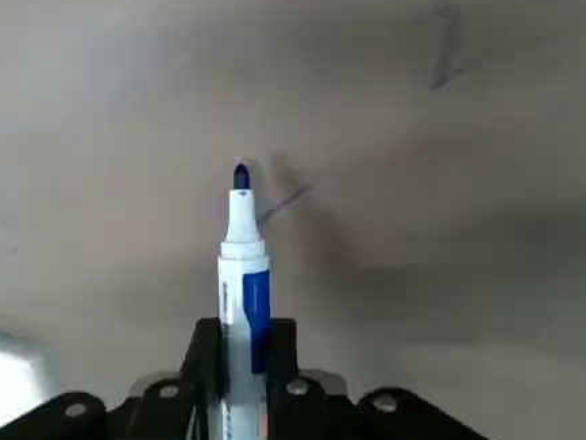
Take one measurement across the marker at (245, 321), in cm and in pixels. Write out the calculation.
Physical size ≈ 1.3 cm
Endpoints: (220, 321), (269, 321)
Size in pixels = 269 − 220 = 49 px
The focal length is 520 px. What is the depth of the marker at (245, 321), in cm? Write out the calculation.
Depth = focal length × physical size / size in pixels = 520 × 1.3 / 49 = 13.8 cm
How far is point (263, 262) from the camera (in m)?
0.143
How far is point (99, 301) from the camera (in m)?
0.215
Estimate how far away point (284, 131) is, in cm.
15.2
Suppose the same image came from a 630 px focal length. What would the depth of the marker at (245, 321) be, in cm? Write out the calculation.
Depth = focal length × physical size / size in pixels = 630 × 1.3 / 49 = 16.7 cm
